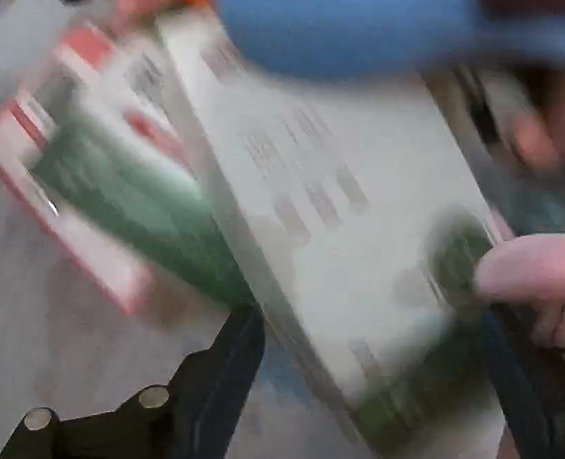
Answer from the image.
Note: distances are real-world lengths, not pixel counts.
From the spot at pixel (98, 258) to the spot at pixel (137, 349) it is 60 millimetres.
In this image, the depth of the spot at pixel (98, 258) is roughly 141 millimetres.
The spot at pixel (22, 231) appears at a camera distance of 198 millimetres.
The 3D distance between the spot at pixel (41, 284) and the spot at pixel (484, 457) comes to 228 millimetres.
In the depth comparison of the spot at pixel (41, 284) and the spot at pixel (484, 457), the closer one is the spot at pixel (484, 457).
Between the spot at pixel (116, 376) and the spot at pixel (156, 416), the one that comes first in depth is the spot at pixel (156, 416).
Seen from the camera, the spot at pixel (137, 349) lies at a depth of 182 millimetres.
